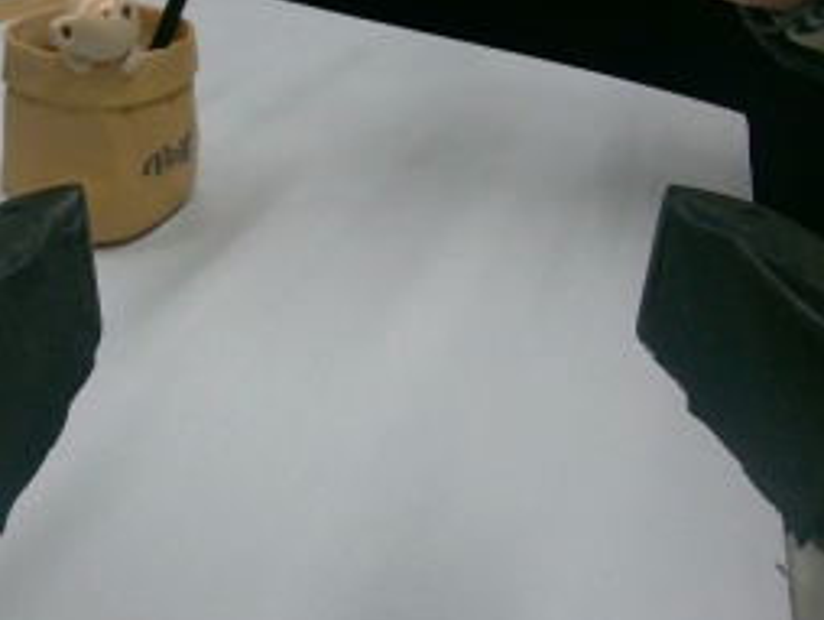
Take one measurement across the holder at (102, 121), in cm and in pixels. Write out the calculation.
True size ≈ 7.2 cm
Edges: (4, 105), (193, 105)
Size in pixels = 193 - 4 = 189 px
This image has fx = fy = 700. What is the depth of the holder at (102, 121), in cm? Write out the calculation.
Distance from the camera = focal length · true size / size in pixels = 700 · 7.2 / 189 = 26.7 cm
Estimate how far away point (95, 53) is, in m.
0.240
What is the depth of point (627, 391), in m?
0.250
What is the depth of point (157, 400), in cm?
22.4
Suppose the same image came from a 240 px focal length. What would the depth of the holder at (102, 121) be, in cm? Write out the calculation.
Distance from the camera = focal length · true size / size in pixels = 240 · 7.2 / 189 = 9.1 cm
